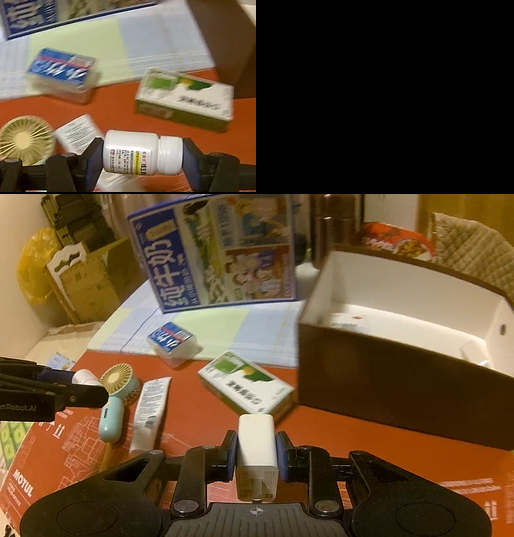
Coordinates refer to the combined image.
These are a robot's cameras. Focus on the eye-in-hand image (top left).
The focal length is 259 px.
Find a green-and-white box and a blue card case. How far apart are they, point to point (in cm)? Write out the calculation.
Green-and-white box: pixel (185, 103), depth ≈ 29.9 cm
Blue card case: pixel (62, 74), depth ≈ 30.3 cm
Offset in the image plane ≈ 15.1 cm
Depth offset = 30.3 - 29.9 = 0.4 cm
Straight-line distance = √(offset in the image plane² + depth offset²) = √(15.1² + 0.4²) = 15.1 cm
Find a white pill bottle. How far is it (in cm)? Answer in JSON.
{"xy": [142, 152], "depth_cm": 13.6}
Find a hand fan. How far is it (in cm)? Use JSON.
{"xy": [24, 141], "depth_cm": 23.8}
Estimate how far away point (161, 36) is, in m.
0.419
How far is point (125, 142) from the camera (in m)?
0.138
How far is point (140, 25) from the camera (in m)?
0.431
